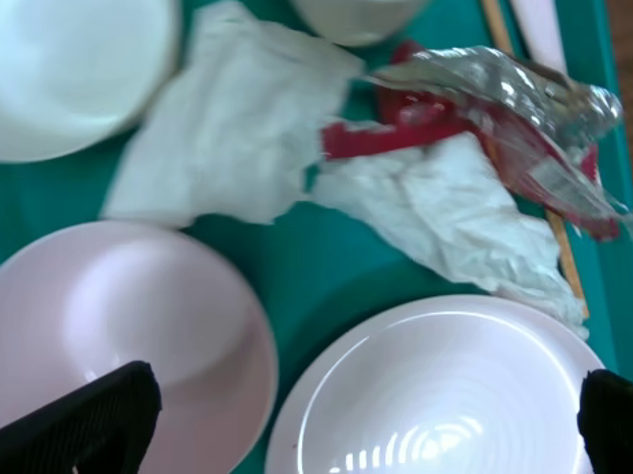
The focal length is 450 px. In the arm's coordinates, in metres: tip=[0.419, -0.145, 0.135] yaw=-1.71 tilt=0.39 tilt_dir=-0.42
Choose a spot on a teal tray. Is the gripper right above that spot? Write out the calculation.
Teal tray: at (328, 275)
Going straight down, the gripper lands at: (339, 275)
Gap right in the image ≈ -0.006 m
Gap up in the image ≈ 0.000 m
Image right, in the arm's axes = (cos(yaw), sin(yaw)) = (cos(-1.71), sin(-1.71)) = (-0.139, -0.990)
Image up, in the arm's axes = (-sin(yaw), cos(yaw)) = (0.990, -0.139)
Move = gap right * image right + gap up * image up = -0.006 * (-0.139, -0.990) + 0.000 * (0.990, -0.139) = (0.001, 0.006) m
Target = tip + move = (0.419, -0.145) + (0.001, 0.006) = (0.420, -0.139) m
Distance to move = sqrt(0.001^2 + 0.006^2) = 0.006 m
Lined up (within 0.02 m)? 0.006 < 0.02, so yes
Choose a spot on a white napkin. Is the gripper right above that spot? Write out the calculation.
White napkin: at (224, 146)
Going straight down, the gripper lands at: (339, 275)
Gap right in the image ≈ -0.050 m
Gap up in the image ≈ 0.061 m
Image right, in the arm's axes = (cos(yaw), sin(yaw)) = (cos(-1.71), sin(-1.71)) = (-0.139, -0.990)
Image up, in the arm's axes = (-sin(yaw), cos(yaw)) = (0.990, -0.139)
Move = gap right * image right + gap up * image up = -0.050 * (-0.139, -0.990) + 0.061 * (0.990, -0.139) = (0.067, 0.041) m
Target = tip + move = (0.419, -0.145) + (0.067, 0.041) = (0.486, -0.104) m
Distance to move = sqrt(0.067^2 + 0.041^2) = 0.079 m
Lined up (within 0.02 m)? 0.079 >= 0.02, so no
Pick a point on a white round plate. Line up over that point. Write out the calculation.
White round plate: at (438, 392)
Going straight down, the gripper lands at: (339, 275)
Gap right in the image ≈ 0.052 m
Gap up in the image ≈ -0.063 m
Image right, in the arm's axes = (cos(yaw), sin(yaw)) = (cos(-1.71), sin(-1.71)) = (-0.139, -0.990)
Image up, in the arm's axes = (-sin(yaw), cos(yaw)) = (0.990, -0.139)
Move = gap right * image right + gap up * image up = 0.052 * (-0.139, -0.990) + (-0.063) * (0.990, -0.139) = (-0.070, -0.043) m
Target = tip + move = (0.419, -0.145) + (-0.070, -0.043) = (0.349, -0.188) m
Distance to move = sqrt((-0.070)^2 + (-0.043)^2) = 0.082 m
Lined up to begin with (within 0.02 m)? 0.082 >= 0.02, so no
